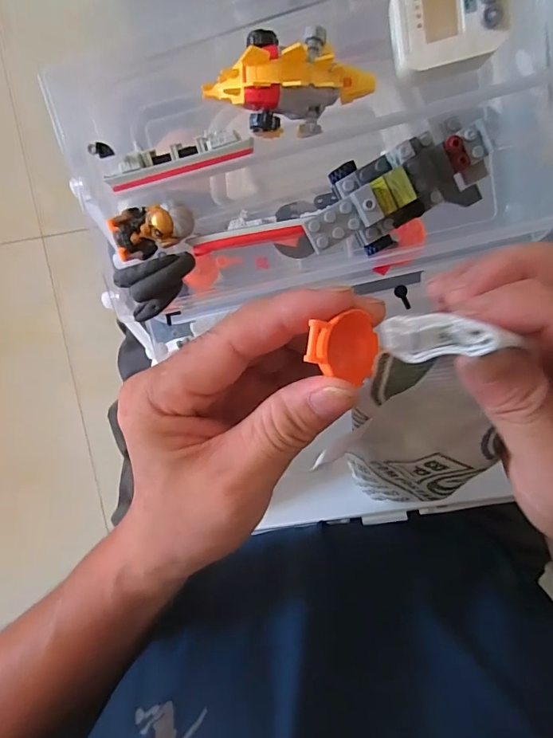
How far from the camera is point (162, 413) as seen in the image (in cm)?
18.4

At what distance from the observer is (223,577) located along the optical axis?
11.14 inches

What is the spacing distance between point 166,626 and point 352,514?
0.148 m

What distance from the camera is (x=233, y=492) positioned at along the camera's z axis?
0.180m

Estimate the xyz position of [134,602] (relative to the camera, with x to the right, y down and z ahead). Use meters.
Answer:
(-0.070, 0.115, 0.225)

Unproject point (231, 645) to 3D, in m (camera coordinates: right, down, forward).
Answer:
(-0.023, 0.139, 0.228)

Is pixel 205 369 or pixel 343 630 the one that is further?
pixel 343 630

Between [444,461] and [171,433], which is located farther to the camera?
[444,461]

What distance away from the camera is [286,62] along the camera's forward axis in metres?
0.184

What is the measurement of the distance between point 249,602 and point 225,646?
1.21 inches

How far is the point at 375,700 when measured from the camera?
19.2cm

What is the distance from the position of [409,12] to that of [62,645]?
13.18 inches

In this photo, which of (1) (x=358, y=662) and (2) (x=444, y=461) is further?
(2) (x=444, y=461)

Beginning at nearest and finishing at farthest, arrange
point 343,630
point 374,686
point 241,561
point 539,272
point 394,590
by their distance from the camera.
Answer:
point 539,272 < point 374,686 < point 343,630 < point 394,590 < point 241,561

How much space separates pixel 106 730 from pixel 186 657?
0.043m

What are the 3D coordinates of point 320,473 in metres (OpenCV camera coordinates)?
(0.038, 0.089, 0.386)

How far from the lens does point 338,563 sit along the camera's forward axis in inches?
11.10

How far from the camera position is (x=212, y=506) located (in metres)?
0.183

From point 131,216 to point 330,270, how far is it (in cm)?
11.5

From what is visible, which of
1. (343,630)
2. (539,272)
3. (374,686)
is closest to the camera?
(539,272)

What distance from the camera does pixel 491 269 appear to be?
17.3 cm

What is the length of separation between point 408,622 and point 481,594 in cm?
5.8

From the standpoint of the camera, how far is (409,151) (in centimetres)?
19.4
